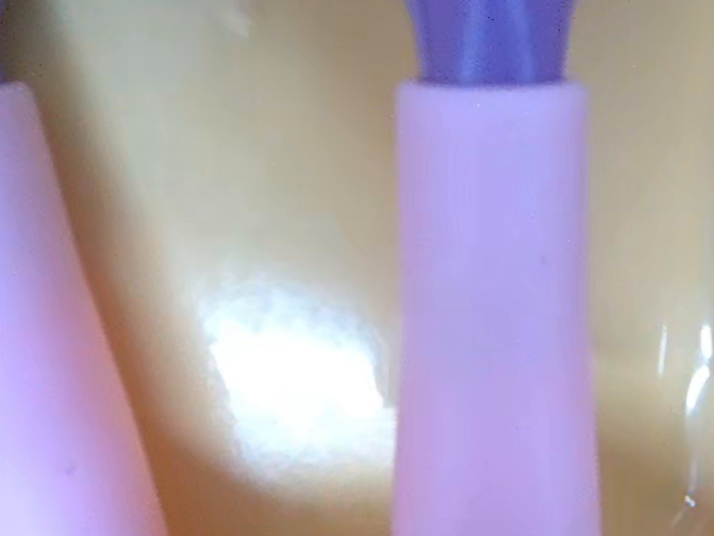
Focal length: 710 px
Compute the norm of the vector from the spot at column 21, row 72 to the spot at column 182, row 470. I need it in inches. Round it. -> Best guess: 2 inches.
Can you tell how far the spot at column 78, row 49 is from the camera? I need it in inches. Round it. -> I'd say 4 inches.
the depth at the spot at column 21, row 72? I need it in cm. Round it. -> The camera is 10 centimeters from the spot at column 21, row 72.
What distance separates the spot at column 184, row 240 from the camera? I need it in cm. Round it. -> Somewhere near 10 centimeters.
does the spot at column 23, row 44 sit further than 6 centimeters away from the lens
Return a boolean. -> true
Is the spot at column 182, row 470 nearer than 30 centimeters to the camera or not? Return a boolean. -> true
